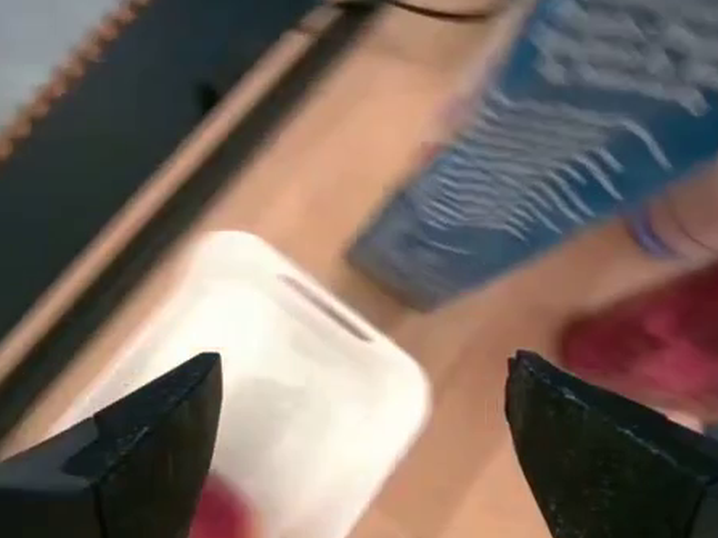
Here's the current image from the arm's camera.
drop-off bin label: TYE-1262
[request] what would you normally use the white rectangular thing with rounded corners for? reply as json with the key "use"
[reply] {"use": "holding or carrying things"}
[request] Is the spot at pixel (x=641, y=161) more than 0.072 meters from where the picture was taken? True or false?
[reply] true
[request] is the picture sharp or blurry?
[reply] pretty blurry
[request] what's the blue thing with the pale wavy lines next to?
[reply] the white tray
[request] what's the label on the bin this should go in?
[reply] it should go in the bin labelled TYE-1262.
